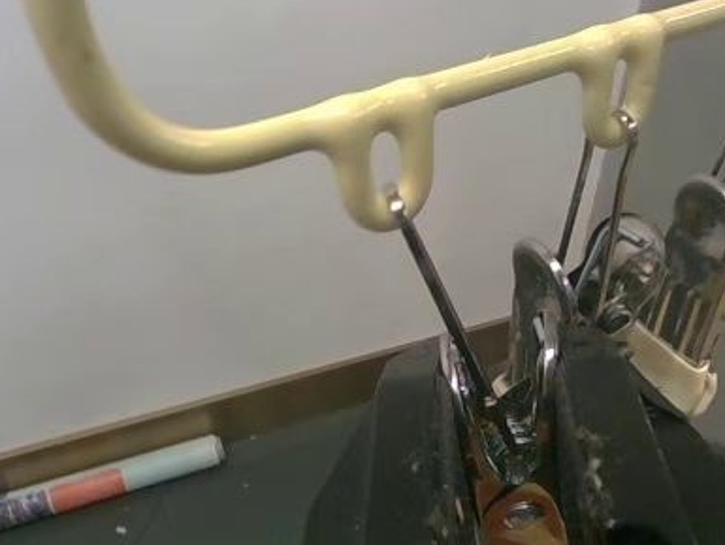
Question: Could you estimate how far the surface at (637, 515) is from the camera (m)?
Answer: Its depth is about 0.060 meters.

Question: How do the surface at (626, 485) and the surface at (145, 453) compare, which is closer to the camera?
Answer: That's the surface at (626, 485).

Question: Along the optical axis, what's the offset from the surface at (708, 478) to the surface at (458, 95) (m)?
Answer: By about 0.039 meters.

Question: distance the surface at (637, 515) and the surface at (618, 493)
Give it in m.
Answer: approx 0.003 meters

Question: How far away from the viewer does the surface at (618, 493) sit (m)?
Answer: Somewhere near 0.062 meters.

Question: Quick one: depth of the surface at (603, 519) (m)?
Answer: Its depth is about 0.061 meters.

